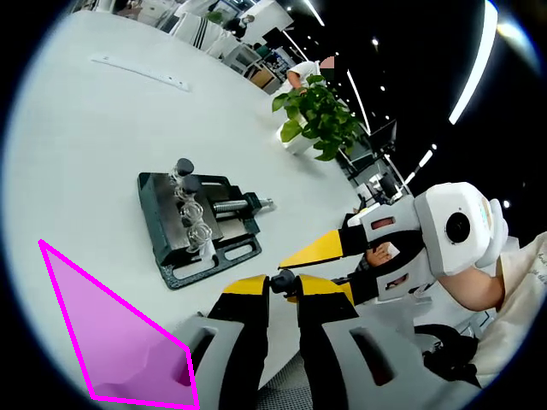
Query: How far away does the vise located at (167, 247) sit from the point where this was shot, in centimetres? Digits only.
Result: 12.5
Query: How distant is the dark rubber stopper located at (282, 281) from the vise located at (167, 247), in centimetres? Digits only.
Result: 9.7
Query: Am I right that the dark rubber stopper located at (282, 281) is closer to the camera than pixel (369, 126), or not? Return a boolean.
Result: true
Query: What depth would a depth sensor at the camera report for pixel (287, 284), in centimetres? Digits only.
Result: 11.7
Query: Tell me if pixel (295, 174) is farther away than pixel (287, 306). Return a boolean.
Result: true
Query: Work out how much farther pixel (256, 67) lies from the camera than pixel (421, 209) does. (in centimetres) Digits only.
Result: 262.0
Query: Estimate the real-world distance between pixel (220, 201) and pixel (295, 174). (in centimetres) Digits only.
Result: 40.1
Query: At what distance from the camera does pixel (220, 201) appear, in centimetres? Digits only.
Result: 21.4
